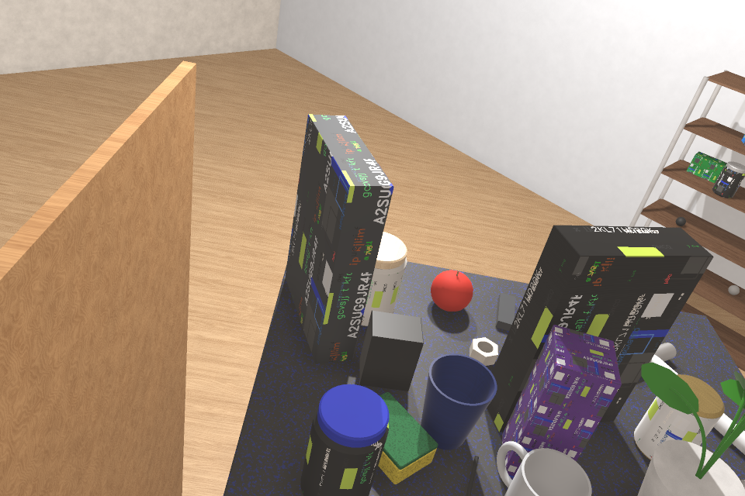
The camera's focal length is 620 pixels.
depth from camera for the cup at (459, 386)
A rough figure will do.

0.82 m.

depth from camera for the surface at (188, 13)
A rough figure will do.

4.20 m.

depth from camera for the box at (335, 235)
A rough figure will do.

0.77 m.

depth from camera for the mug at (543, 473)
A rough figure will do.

0.73 m.

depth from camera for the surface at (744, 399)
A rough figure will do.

0.69 m.

